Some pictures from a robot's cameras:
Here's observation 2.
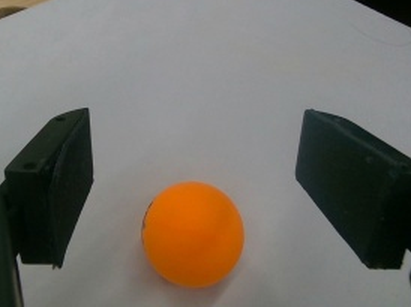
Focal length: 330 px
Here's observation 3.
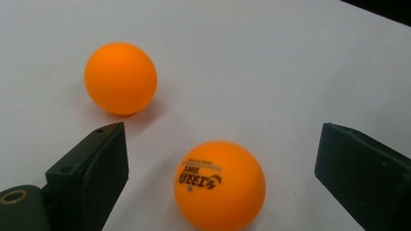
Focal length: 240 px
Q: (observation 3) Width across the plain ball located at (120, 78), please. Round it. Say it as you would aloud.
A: four centimetres
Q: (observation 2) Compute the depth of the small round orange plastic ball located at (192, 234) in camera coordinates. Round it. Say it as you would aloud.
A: twelve centimetres
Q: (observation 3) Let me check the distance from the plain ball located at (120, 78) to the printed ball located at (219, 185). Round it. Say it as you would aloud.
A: eight centimetres
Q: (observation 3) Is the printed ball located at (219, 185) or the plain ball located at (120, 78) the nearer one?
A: the printed ball
